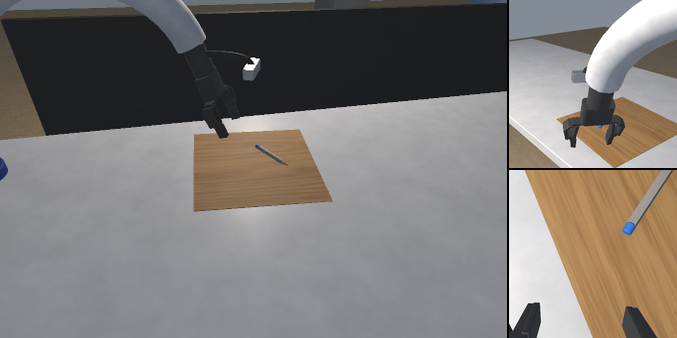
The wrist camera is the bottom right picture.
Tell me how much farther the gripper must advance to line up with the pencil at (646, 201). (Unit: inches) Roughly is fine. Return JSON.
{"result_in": 2}
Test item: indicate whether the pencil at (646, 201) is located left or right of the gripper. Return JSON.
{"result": "right"}
